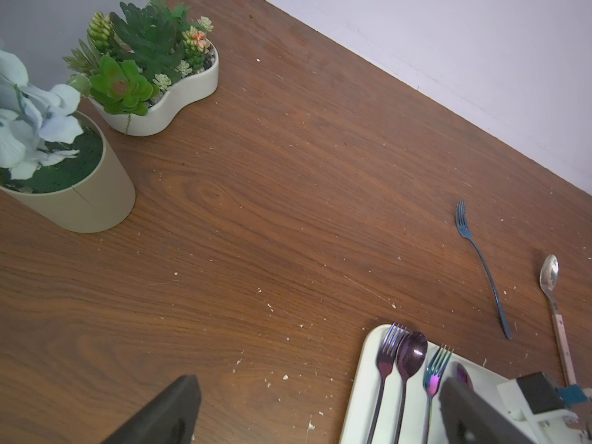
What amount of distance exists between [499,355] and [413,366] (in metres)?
0.187

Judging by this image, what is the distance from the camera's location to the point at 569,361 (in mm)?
381

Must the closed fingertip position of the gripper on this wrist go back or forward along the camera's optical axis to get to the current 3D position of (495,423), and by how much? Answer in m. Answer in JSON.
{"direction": "back", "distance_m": 0.031}

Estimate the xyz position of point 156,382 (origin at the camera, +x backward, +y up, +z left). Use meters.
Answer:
(-0.243, -0.144, 0.132)

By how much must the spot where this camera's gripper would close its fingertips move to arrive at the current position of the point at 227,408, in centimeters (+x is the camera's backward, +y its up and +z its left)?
(-15.6, -12.0, 7.6)

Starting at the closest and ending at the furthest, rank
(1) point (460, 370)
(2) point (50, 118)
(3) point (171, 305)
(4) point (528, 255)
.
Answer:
(2) point (50, 118) → (3) point (171, 305) → (1) point (460, 370) → (4) point (528, 255)

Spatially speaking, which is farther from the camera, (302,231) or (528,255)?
(528,255)

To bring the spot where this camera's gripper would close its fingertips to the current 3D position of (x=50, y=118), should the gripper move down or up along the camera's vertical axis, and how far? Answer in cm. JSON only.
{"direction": "up", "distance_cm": 12.3}

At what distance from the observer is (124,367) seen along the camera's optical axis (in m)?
0.242

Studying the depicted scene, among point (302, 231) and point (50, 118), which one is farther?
point (302, 231)

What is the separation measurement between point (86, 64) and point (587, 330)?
2.907 feet

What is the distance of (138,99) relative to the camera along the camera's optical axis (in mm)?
308

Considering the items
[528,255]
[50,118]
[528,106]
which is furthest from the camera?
[528,106]

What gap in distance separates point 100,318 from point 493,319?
1.784 ft

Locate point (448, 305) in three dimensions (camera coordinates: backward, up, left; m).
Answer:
(-0.375, -0.125, -0.246)

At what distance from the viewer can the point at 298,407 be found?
263 millimetres

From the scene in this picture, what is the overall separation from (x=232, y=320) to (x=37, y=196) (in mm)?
194

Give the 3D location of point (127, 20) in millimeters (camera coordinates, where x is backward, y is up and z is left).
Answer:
(-299, 205, 181)

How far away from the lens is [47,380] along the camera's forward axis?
225mm

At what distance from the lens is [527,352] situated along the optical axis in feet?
1.239

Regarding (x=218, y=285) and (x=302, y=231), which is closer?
(x=218, y=285)

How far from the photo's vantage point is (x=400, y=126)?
51.3 cm

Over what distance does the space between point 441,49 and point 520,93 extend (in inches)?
7.67

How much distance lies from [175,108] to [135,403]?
32.3 centimetres

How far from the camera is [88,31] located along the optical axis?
0.974ft

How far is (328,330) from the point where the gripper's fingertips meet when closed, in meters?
0.226

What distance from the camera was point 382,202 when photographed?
0.417 metres
